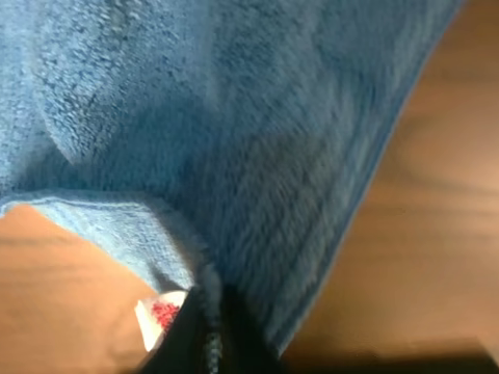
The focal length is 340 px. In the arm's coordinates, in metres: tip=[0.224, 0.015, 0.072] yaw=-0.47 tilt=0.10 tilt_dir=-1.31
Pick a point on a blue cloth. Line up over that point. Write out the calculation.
Blue cloth: pixel (180, 119)
Going straight down, the gripper lands at: (198, 178)
Gap right in the image ≈ -0.007 m
Gap up in the image ≈ 0.028 m
Image right, in the arm's axes = (cos(yaw), sin(yaw)) = (cos(-0.47), sin(-0.47)) = (0.892, -0.453)
Image up, in the arm's axes = (-sin(yaw), cos(yaw)) = (0.453, 0.892)
Move = gap right * image right + gap up * image up = -0.007 * (0.892, -0.453) + 0.028 * (0.453, 0.892) = (0.006, 0.028) m
New position = tip + move = (0.224, 0.015) + (0.006, 0.028) = (0.230, 0.043) m
Length of the move = sqrt(0.006^2 + 0.028^2) = 0.029 m
Lined up before the move (within 0.02 m)? 0.029 >= 0.02, so no
